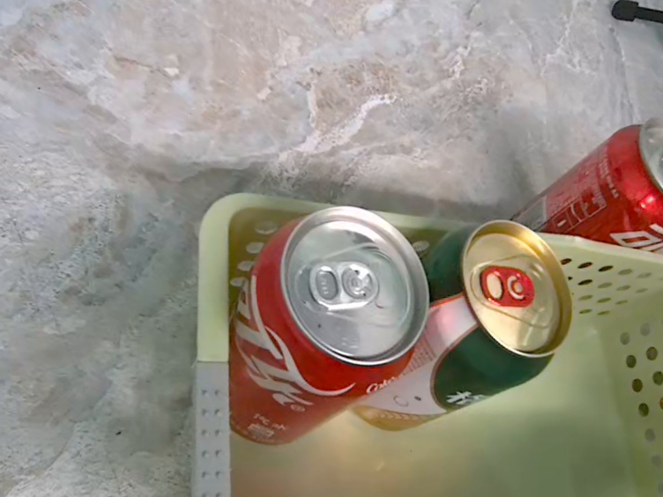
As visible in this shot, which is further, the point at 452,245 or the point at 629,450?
the point at 629,450

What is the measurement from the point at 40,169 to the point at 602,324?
0.34 metres

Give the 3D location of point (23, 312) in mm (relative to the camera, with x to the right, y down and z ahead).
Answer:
(-136, 28, 267)

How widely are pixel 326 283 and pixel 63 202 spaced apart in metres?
0.17

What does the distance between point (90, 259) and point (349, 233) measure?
0.15 m

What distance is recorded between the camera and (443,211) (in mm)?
388

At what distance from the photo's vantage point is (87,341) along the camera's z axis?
0.27 meters

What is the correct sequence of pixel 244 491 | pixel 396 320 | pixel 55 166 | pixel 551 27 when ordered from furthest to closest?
pixel 551 27 → pixel 55 166 → pixel 244 491 → pixel 396 320

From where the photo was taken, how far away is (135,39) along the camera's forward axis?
35.1 cm

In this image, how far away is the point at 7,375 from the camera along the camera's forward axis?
0.834 ft

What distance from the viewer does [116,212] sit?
30.3 centimetres

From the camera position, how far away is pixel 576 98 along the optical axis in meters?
0.50

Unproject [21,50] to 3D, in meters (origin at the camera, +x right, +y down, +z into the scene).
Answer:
(-0.158, -0.093, 0.321)

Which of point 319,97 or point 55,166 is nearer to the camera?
point 55,166

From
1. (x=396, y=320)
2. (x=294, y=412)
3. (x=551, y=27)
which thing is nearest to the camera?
(x=396, y=320)

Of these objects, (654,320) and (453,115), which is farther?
(453,115)

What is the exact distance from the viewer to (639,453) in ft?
1.15

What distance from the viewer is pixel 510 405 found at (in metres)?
0.34

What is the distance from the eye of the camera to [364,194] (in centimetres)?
36.8

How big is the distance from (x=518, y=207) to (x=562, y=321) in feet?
0.66

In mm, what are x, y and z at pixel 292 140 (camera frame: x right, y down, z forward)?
(-23, -58, 363)

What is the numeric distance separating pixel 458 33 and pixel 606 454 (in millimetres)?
307

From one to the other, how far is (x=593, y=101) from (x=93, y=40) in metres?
0.39
